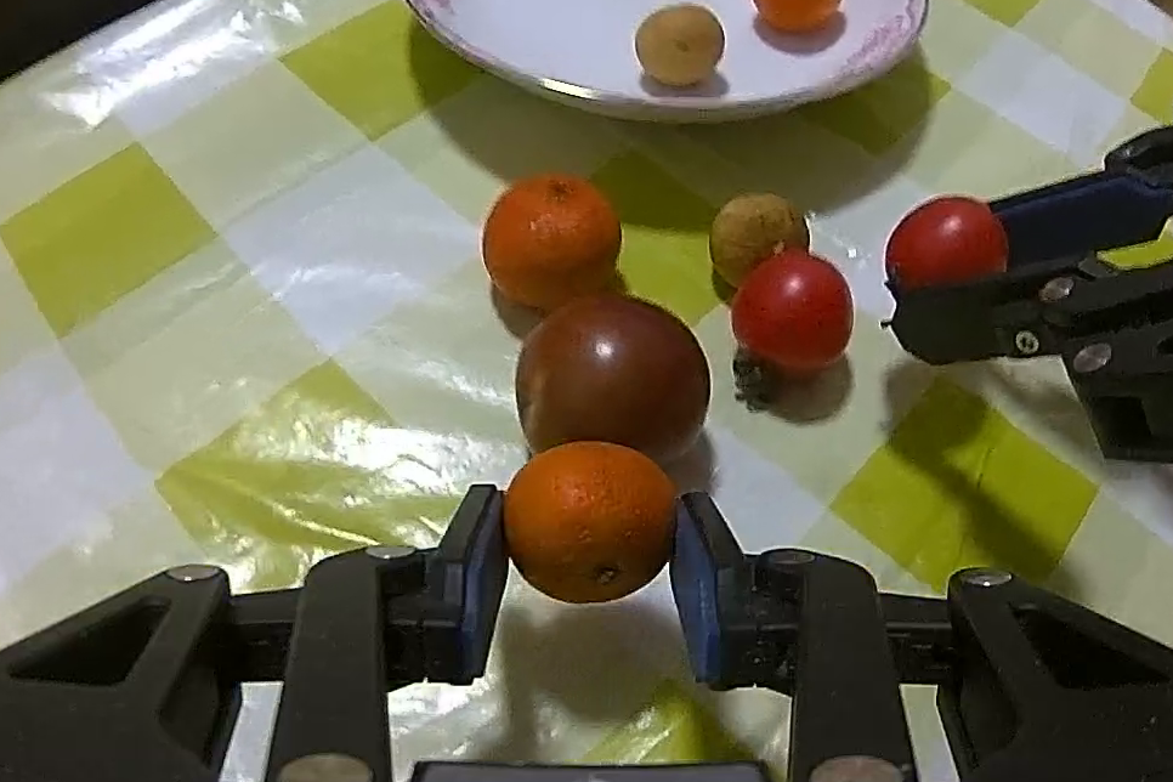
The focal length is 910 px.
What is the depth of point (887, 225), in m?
0.259
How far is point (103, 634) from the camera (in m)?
0.080
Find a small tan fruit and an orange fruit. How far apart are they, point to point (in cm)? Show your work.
Small tan fruit: at (753, 227), depth ≈ 22.8 cm
Orange fruit: at (591, 511), depth ≈ 13.8 cm
Gap in the image plane ≈ 6.6 cm
Depth gap = 22.8 − 13.8 = 9.0 cm
Total distance = √(gap in the image plane² + depth gap²) = √(6.6² + 9.0²) = 11.2 cm
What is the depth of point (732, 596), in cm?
10.8
